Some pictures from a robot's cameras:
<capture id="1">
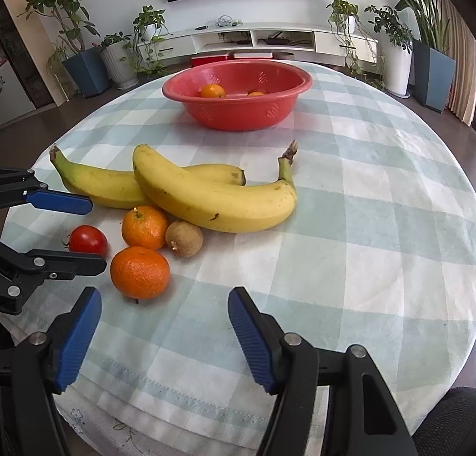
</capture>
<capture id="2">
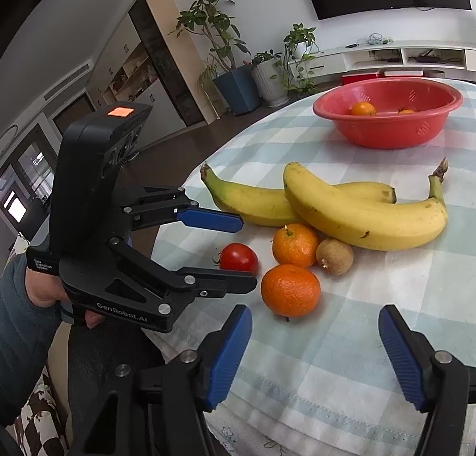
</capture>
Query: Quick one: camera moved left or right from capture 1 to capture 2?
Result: left
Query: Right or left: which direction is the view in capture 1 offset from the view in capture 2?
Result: right
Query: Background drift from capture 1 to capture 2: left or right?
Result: right
